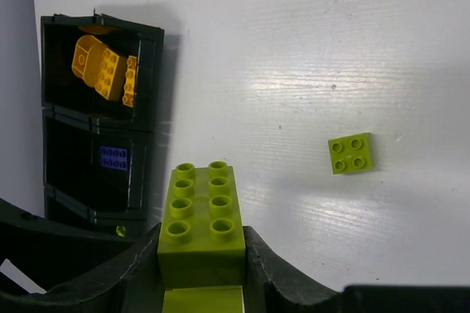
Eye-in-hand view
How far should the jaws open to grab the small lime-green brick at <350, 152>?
3.4 cm
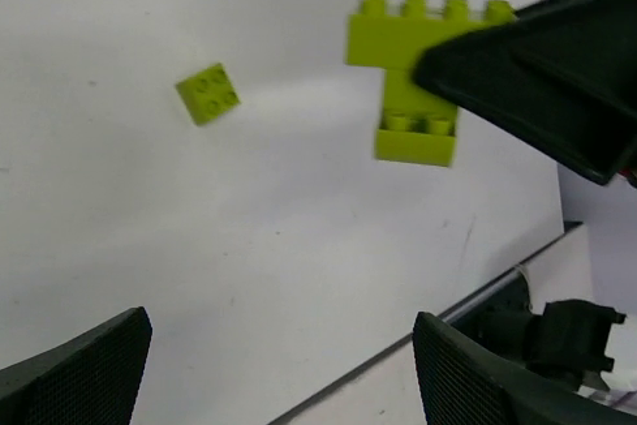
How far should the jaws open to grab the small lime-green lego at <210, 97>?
3.5 cm
